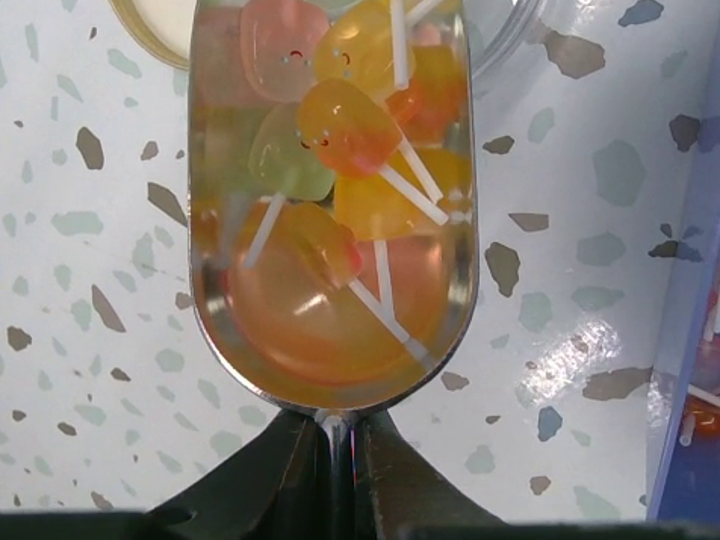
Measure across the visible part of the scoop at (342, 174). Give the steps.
Real span: about 5.8 cm
Endpoints: (191, 176), (472, 173)
Span in pixels = sqrt((472 - 191)^2 + (176 - 173)^2) = 281 px
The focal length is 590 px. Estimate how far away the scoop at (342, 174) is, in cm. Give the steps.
Distance = focal length * real span / span in pixels = 590 * 5.8 / 281 = 12.2 cm
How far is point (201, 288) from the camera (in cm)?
11.8
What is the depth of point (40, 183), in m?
0.281
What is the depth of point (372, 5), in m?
0.121
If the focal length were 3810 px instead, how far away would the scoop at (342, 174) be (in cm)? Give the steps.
Distance = focal length * real span / span in pixels = 3810 * 5.8 / 281 = 78.6 cm
